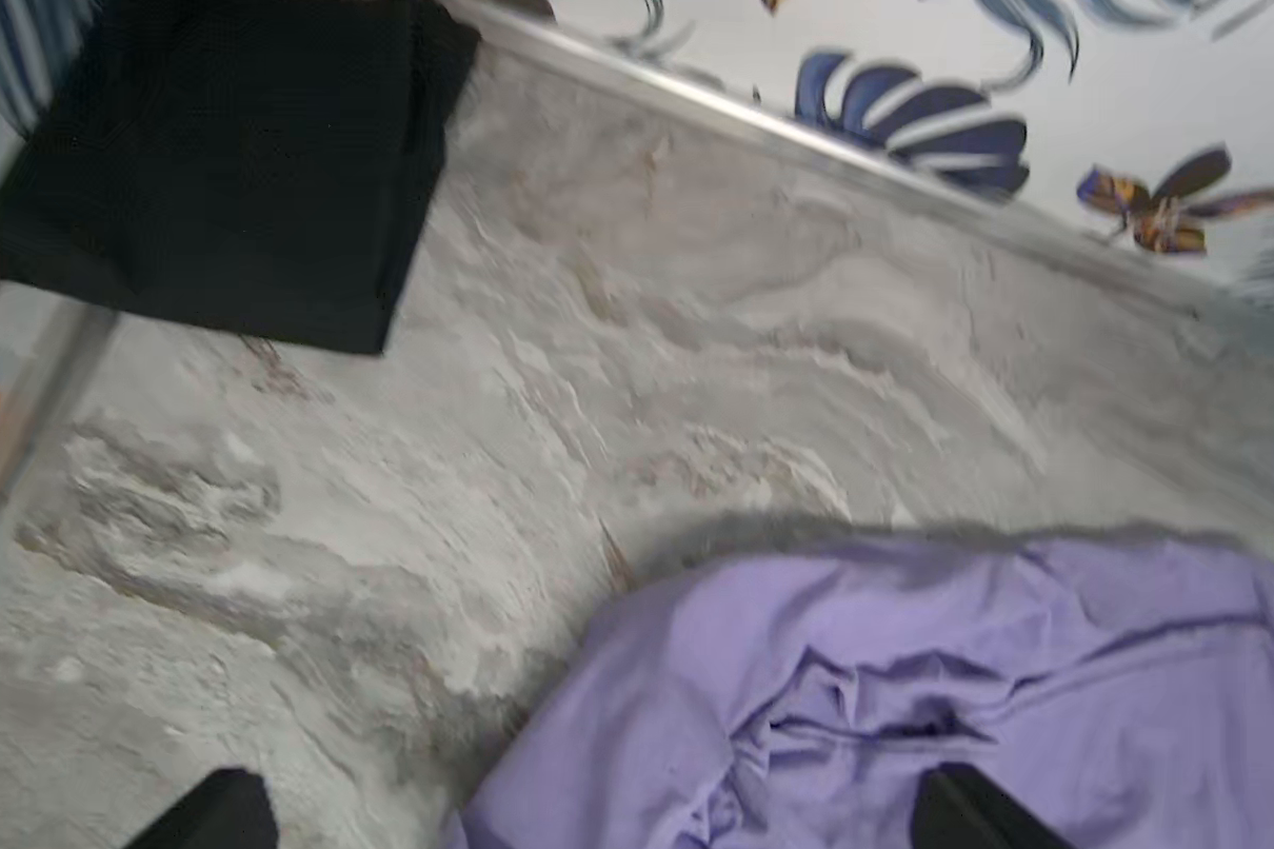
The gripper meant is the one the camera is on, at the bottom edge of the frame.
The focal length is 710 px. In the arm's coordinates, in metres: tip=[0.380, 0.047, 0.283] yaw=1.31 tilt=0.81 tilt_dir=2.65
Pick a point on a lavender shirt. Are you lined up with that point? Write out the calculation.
Lavender shirt: pixel (690, 810)
Going straight down, the gripper lands at: (463, 700)
Offset right in the picture ≈ 0.097 m
Offset up in the picture ≈ -0.041 m
Picture right, in the arm's axes = (cos(yaw), sin(yaw)) = (cos(1.31), sin(1.31)) = (0.258, 0.966)
Picture up, in the arm's axes = (-sin(yaw), cos(yaw)) = (-0.966, 0.258)
Move = offset right × picture right + offset up × picture up = 0.097 × (0.258, 0.966) + (-0.041) × (-0.966, 0.258) = (0.065, 0.083) m
New position = tip + move = (0.380, 0.047) + (0.065, 0.083) = (0.445, 0.130) m
Distance to move = √(0.065² + 0.083²) = 0.105 m
Lined up (within 0.02 m)? 0.105 ≥ 0.02, so no
